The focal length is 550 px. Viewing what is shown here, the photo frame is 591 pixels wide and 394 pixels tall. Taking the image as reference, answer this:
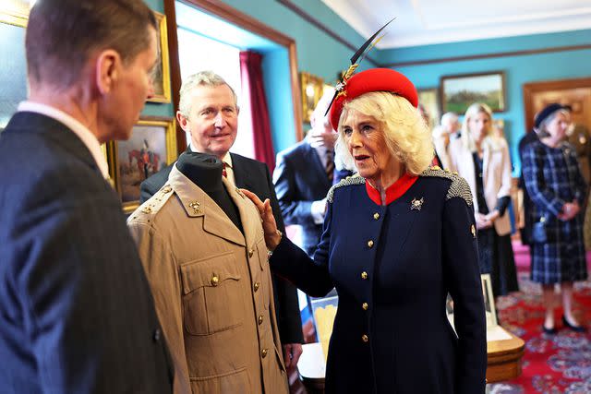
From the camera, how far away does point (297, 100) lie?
6.02 metres

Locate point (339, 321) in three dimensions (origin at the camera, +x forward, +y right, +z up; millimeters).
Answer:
(1822, 145, -412)

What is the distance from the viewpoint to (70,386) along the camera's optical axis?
2.66 feet

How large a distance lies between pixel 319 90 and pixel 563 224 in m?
3.21

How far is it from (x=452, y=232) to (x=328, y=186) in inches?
70.4

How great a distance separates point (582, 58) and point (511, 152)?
221 centimetres

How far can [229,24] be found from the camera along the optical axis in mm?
4508

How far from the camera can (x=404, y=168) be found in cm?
182

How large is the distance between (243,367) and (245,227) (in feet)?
1.21

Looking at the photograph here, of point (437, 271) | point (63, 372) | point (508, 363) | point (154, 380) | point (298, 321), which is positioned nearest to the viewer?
point (63, 372)

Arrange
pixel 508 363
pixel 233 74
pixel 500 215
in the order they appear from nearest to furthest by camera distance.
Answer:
pixel 508 363, pixel 500 215, pixel 233 74

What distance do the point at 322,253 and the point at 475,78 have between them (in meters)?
10.1

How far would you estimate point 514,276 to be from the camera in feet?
15.5

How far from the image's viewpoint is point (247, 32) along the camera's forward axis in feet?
16.0

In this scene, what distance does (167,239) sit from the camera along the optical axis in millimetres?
1332

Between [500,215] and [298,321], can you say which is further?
[500,215]

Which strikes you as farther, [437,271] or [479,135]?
[479,135]

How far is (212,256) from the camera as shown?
1394mm

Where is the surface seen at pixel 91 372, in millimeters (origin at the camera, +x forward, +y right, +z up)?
(825, -305, -262)

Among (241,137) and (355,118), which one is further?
(241,137)

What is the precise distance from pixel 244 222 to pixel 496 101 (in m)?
10.5

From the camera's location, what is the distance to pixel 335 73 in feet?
25.8

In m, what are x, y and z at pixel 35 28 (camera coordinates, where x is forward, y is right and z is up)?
(0.90, -0.43, 0.28)
